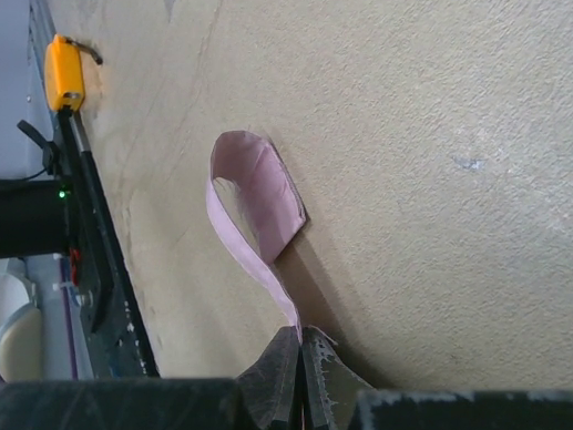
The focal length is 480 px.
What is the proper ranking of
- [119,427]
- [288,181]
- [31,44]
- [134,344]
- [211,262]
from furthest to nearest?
[31,44], [134,344], [211,262], [288,181], [119,427]

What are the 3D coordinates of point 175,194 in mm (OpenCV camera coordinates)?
(-56, -10, 247)

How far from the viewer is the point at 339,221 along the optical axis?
0.453 feet

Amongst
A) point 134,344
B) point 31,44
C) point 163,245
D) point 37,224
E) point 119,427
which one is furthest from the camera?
point 31,44

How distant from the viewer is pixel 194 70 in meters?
0.216

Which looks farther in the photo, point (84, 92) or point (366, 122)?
point (84, 92)

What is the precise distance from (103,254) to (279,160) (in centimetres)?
25.2

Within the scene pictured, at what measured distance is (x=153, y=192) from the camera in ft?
0.909

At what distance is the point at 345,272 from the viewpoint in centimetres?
13.7

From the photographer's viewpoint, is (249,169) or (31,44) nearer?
(249,169)

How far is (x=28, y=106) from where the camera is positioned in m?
0.653

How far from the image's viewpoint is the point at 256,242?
17.7cm

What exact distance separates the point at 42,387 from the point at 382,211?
3.89 inches

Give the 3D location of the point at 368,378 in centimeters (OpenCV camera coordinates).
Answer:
(2.3, 4.5, 13.3)

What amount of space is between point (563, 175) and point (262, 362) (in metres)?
0.071

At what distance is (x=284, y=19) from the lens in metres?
0.154

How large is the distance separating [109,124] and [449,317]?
12.02 inches

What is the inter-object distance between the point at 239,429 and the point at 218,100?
0.571ft

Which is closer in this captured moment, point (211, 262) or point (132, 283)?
point (211, 262)

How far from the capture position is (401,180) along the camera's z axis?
11.7cm

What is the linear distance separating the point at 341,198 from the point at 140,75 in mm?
193

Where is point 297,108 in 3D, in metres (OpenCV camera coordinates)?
(0.004, -0.034, 0.151)

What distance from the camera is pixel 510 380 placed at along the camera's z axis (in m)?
0.096
